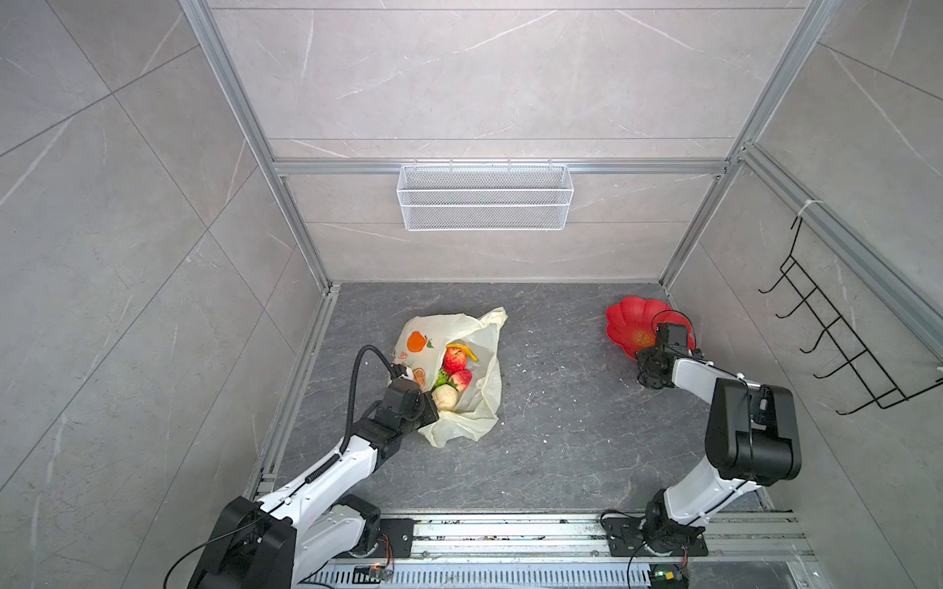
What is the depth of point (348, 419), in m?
0.599
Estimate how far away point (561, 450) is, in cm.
87.3
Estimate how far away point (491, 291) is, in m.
1.205
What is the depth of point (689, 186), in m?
0.994
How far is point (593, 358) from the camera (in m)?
1.041
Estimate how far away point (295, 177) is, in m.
0.972
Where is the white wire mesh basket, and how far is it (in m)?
(431, 200), 0.900 m
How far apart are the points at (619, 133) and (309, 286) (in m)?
1.020
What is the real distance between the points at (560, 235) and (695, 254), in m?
0.429
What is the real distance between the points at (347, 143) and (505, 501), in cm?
93.9
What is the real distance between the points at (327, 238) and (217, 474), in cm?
68.6
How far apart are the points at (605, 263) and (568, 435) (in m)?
0.600
